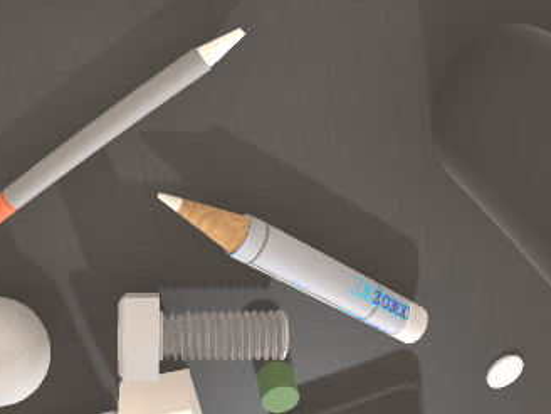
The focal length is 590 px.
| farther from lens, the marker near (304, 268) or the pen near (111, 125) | marker |
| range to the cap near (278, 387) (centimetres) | 24 |
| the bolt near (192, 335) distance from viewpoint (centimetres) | 21 |
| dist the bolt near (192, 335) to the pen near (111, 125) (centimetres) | 8 |
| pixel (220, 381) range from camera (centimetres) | 25 |
